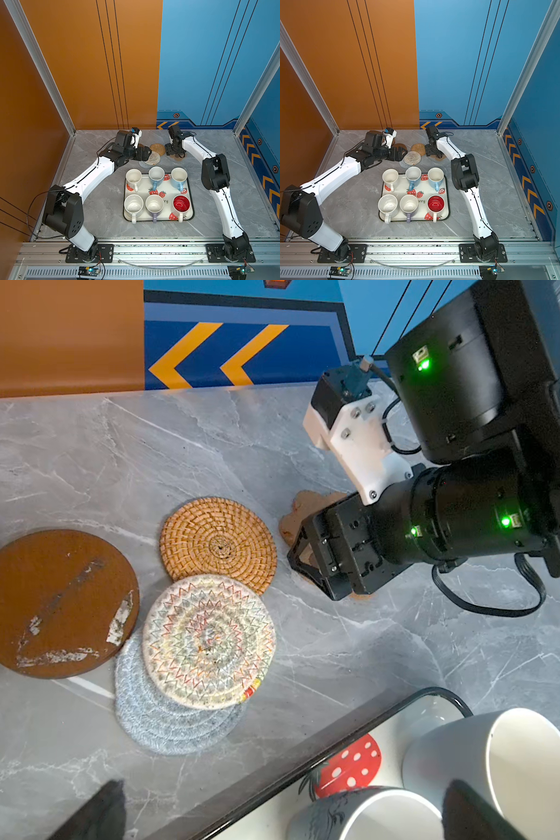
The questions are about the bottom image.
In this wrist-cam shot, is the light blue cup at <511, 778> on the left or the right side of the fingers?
right
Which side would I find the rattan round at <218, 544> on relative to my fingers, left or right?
left
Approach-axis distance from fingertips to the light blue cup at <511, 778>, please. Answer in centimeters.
12.6 centimeters
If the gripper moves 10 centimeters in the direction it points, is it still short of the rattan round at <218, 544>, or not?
yes
